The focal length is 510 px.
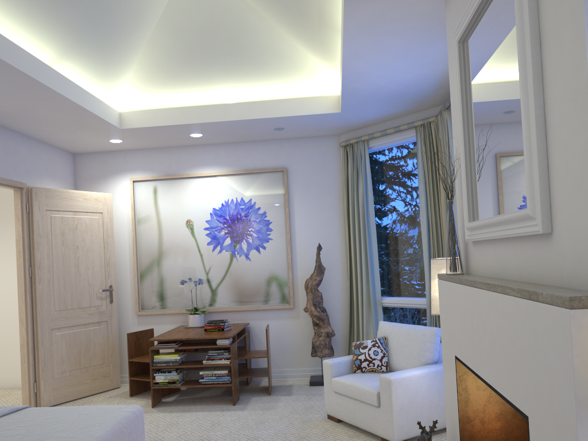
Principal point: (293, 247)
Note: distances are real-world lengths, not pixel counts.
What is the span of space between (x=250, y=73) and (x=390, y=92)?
1.24m

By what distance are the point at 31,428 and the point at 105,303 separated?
2908mm

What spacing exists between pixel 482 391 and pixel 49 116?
12.4 ft

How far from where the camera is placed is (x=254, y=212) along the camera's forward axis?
17.5 ft

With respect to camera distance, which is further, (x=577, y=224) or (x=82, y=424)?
(x=82, y=424)

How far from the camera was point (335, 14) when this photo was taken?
329cm

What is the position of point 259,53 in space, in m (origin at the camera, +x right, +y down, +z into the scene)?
(-0.29, -1.62, 4.22)

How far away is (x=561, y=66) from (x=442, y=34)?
5.97 ft

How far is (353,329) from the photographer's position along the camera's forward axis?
5.18 meters

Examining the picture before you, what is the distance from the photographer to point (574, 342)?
1110 mm

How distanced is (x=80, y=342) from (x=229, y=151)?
2417 millimetres

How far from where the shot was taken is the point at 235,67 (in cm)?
434

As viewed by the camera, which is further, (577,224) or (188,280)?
(188,280)

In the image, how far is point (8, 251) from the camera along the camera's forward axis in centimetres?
555

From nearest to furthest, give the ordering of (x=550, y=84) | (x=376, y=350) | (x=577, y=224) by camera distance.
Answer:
1. (x=577, y=224)
2. (x=550, y=84)
3. (x=376, y=350)

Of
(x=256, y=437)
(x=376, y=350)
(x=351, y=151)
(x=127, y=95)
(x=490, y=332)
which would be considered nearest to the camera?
(x=490, y=332)

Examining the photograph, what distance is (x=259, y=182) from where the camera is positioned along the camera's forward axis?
532 cm

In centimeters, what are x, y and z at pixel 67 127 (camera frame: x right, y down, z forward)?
(-200, -106, 448)

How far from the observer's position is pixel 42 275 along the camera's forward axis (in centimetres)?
466

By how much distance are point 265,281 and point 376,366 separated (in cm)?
184

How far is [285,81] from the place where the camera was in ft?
14.6

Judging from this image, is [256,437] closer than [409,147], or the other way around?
[256,437]

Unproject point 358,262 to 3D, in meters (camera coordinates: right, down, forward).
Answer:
(0.64, 0.15, 5.01)
